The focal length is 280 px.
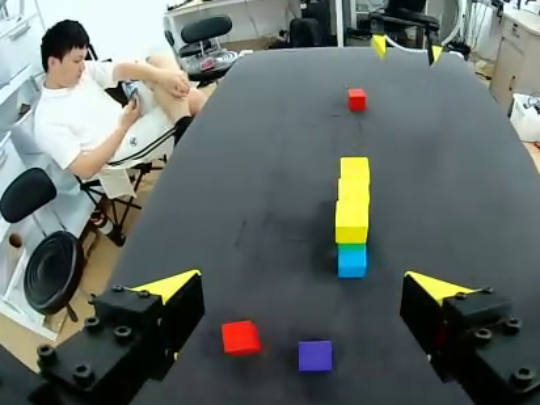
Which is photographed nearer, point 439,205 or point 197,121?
point 439,205

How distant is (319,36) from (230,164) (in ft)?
6.987

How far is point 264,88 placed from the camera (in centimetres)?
60.5

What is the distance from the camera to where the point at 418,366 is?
0.217 metres

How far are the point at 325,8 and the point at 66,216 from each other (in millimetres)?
2530

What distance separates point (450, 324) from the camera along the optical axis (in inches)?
2.58

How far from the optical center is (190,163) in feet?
1.571

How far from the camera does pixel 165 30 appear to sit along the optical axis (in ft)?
6.849

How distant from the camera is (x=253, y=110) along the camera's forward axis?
55.1cm

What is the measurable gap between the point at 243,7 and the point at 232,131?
2.787 metres

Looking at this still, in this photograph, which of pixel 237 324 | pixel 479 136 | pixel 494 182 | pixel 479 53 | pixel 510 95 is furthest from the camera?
pixel 479 53

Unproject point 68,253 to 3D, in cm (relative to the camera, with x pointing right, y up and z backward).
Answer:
(-66.9, -18.5, -72.6)

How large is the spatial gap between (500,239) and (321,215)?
0.834ft

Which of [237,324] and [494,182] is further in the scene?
[494,182]

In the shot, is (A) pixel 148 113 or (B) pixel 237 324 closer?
(B) pixel 237 324

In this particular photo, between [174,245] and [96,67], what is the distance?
1.120m

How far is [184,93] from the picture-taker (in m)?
1.028

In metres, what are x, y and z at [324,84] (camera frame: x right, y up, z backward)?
(0.120, 0.266, -0.574)

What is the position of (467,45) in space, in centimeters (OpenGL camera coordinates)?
(174.5, 138.6, -170.0)

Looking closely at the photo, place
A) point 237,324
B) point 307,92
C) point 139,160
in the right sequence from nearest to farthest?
point 237,324, point 307,92, point 139,160

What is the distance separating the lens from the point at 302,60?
2.219ft

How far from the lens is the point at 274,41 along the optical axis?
8.984ft

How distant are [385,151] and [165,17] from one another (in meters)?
2.854
